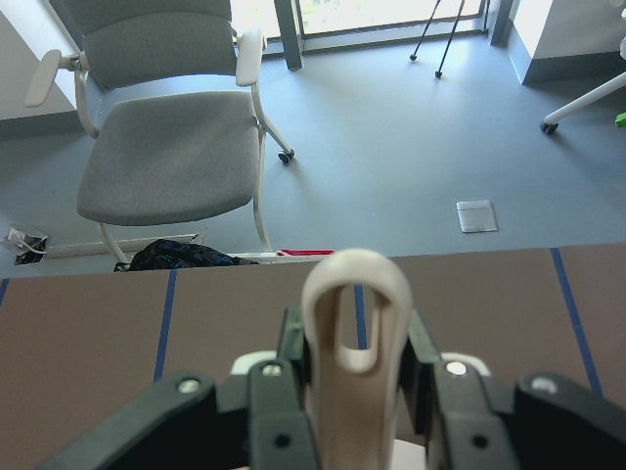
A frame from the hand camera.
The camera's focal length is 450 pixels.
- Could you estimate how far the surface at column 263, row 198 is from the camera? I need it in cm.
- 162 centimeters
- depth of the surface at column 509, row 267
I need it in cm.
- 51 centimeters
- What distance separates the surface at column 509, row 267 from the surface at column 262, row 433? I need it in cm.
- 48 centimeters
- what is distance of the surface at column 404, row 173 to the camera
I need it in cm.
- 161 centimeters
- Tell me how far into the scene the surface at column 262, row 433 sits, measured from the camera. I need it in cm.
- 8 centimeters
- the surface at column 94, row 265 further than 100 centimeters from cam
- yes
